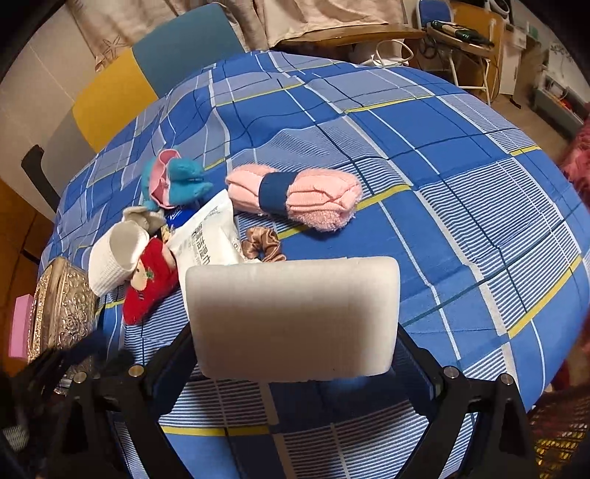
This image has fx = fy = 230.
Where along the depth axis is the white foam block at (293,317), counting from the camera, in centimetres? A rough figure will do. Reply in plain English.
9 cm from the camera.
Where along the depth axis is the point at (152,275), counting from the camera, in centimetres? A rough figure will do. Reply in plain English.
18 cm from the camera.
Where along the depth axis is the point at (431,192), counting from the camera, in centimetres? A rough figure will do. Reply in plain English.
17 cm from the camera.
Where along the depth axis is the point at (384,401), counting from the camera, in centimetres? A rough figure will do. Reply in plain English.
12 cm from the camera.
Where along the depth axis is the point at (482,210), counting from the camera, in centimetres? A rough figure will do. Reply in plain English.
15 cm from the camera.
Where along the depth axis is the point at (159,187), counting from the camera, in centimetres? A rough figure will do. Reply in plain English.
20 cm from the camera.
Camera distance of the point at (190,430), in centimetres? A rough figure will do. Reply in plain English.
Depth: 14 cm.
